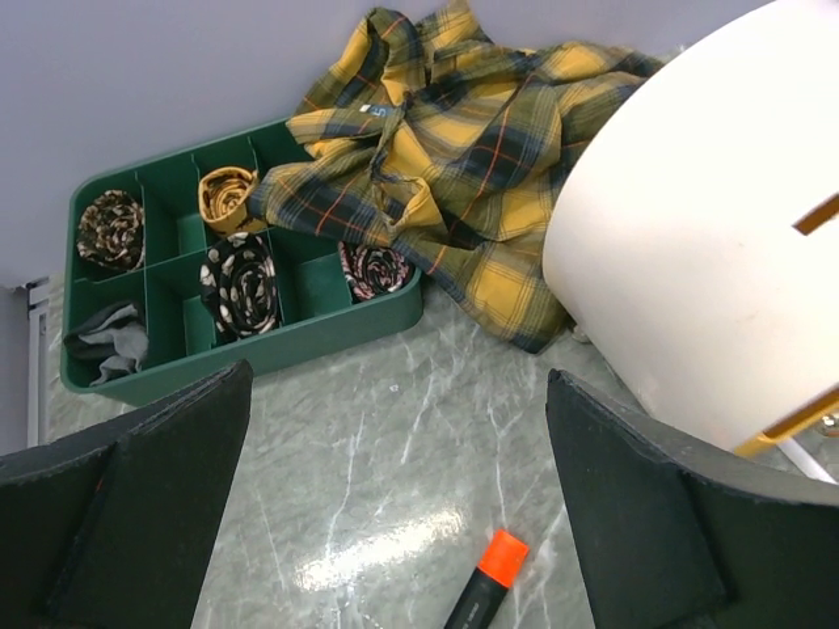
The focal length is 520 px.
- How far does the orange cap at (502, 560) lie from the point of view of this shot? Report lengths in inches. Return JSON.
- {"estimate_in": 14.6}
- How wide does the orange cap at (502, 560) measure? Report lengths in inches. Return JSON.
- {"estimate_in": 1.0}
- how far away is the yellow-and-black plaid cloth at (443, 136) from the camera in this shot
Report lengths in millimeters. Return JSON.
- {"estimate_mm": 461}
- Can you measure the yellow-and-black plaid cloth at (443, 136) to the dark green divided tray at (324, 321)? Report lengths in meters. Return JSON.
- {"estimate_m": 0.200}
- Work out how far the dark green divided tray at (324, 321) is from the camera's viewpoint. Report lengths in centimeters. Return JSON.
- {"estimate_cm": 40.6}
